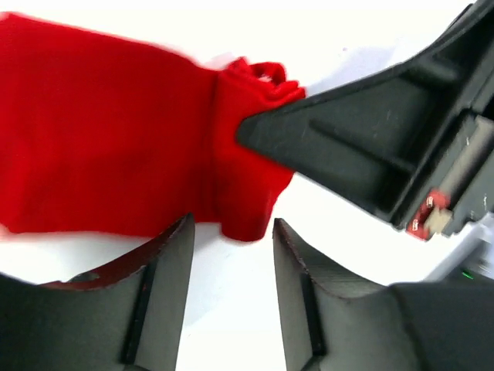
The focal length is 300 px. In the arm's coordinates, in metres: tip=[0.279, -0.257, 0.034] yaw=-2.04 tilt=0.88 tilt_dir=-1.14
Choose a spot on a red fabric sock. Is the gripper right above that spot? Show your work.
Red fabric sock: at (117, 129)
Going straight down, the gripper lands at: (208, 210)
Gap right in the image ~ -0.045 m
Gap up in the image ~ 0.046 m
Image right, in the arm's axes = (cos(yaw), sin(yaw)) = (cos(-2.04), sin(-2.04)) = (-0.452, -0.892)
Image up, in the arm's axes = (-sin(yaw), cos(yaw)) = (0.892, -0.452)
Move = gap right * image right + gap up * image up = -0.045 * (-0.452, -0.892) + 0.046 * (0.892, -0.452) = (0.061, 0.019) m
Target = tip + move = (0.279, -0.257) + (0.061, 0.019) = (0.340, -0.238) m
Length of the move = sqrt(0.061**2 + 0.019**2) = 0.064 m
Lined up (within 0.02 m)? 0.064 >= 0.02, so no
